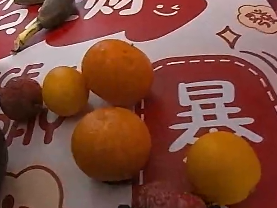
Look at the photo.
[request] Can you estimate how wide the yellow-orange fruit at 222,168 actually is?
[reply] Approx. 3.3cm.
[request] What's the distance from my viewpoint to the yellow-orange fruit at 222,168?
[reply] Approx. 11.7cm.
